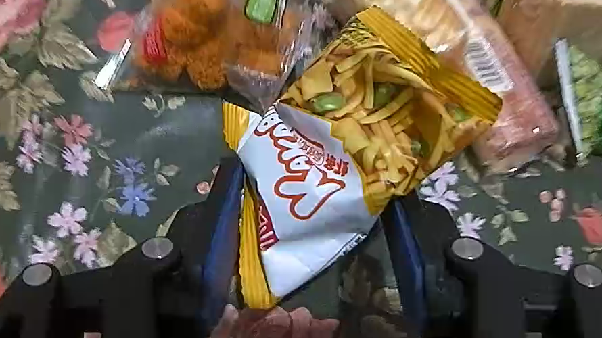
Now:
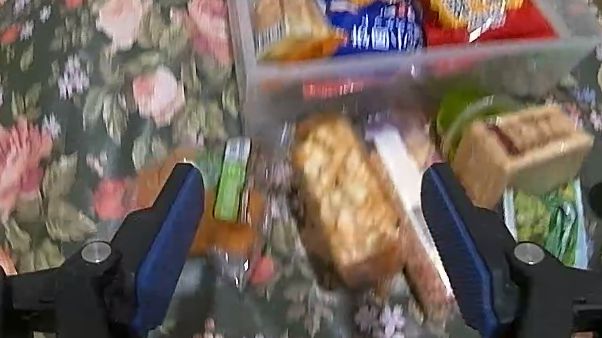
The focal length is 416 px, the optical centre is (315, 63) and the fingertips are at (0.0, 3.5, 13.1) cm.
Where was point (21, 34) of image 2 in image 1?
out of view
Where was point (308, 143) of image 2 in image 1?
out of view
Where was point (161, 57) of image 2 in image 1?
out of view
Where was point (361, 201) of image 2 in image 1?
[416, 5]
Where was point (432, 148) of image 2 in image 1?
[476, 1]
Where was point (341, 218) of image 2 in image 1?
[396, 16]
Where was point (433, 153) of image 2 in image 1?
[478, 5]
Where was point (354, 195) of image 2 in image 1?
out of view
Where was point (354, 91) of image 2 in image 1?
out of view
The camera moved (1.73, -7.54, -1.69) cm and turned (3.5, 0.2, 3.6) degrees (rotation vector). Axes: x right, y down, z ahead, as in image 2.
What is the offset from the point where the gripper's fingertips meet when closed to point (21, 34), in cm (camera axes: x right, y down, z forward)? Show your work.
In image 1: out of view, so can't triangulate
Estimated depth ≈ 25.9 cm
Right of the camera ≈ -22.4 cm
Down from the camera ≈ -2.3 cm
Offset = (right, down, depth) - fingertips = (-22.4, -2.3, 25.9) - (0.0, 3.5, 13.1) = (-22.4, -5.8, 12.8) cm
Between the fingers? no
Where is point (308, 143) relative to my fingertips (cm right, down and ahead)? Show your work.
In image 1: out of view, so can't triangulate
Estimated depth ≈ 19.6 cm
Right of the camera = (x - centre x) * depth / focal length = (308 - 315) * 19.6 / 416 = -0.3 cm
Down from the camera = (y - centre y) * depth / focal length = (143 - 63) * 19.6 / 416 = 3.8 cm
Offset = (right, down, depth) - fingertips = (-0.3, 3.8, 19.6) - (0.0, 3.5, 13.1) = (-0.3, 0.3, 6.5) cm
Between the fingers? no
